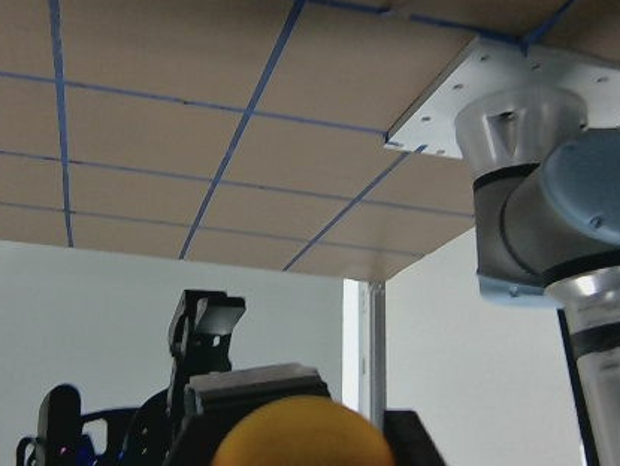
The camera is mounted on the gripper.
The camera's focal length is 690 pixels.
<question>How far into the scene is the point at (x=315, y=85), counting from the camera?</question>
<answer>Looks like 825 mm.</answer>
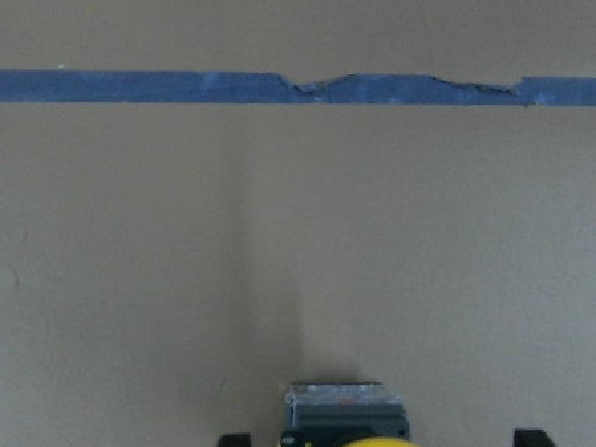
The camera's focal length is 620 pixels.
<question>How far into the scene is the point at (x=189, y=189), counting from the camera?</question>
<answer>Looks like 202 mm.</answer>
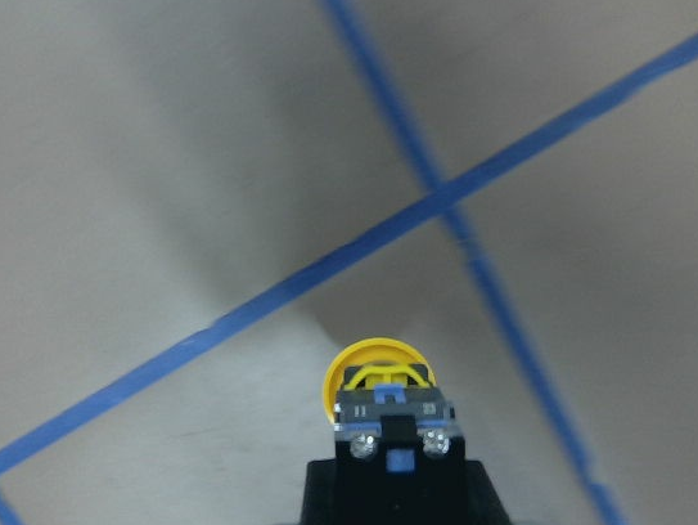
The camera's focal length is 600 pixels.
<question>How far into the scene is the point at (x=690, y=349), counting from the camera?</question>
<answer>Looks like 282 mm.</answer>
